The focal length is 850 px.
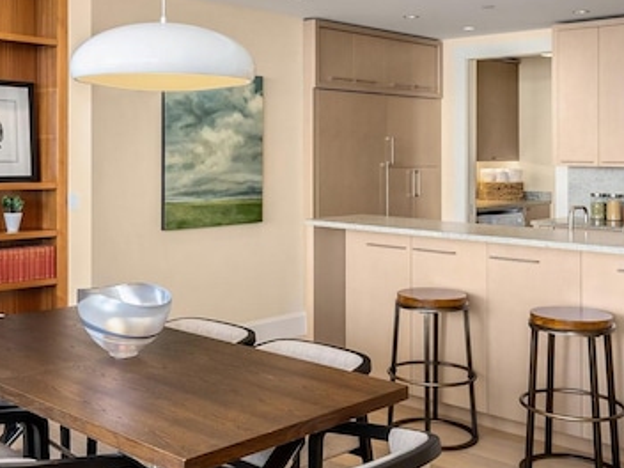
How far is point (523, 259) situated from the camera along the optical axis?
13.4ft

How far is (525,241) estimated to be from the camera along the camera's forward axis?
3980 mm

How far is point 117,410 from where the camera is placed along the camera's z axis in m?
2.20

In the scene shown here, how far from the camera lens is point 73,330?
319cm

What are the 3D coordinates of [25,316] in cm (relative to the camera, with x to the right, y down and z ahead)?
(-120, 35, 347)

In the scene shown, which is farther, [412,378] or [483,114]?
[483,114]

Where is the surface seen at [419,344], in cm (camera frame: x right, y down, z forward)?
(56, 59, 454)

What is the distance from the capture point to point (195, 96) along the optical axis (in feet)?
18.3

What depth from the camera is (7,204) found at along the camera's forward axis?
4.94 m

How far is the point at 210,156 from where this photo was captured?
5728 millimetres

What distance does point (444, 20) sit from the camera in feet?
21.4

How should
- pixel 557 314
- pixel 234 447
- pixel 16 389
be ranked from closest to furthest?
pixel 234 447
pixel 16 389
pixel 557 314

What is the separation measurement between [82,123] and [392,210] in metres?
3.04

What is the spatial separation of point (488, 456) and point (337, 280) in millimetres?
1451

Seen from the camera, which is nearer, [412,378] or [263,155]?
[412,378]

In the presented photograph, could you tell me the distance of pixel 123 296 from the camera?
9.60ft

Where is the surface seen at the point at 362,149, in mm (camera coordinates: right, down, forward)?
(397, -669, 6837)

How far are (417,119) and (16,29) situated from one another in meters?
3.58

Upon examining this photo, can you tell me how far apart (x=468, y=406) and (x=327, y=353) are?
1.63 m

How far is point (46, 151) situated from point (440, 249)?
2.48 meters

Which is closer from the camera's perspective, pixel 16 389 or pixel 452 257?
pixel 16 389

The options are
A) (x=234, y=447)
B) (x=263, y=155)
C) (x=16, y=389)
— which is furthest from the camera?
(x=263, y=155)

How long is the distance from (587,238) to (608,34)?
2.87m
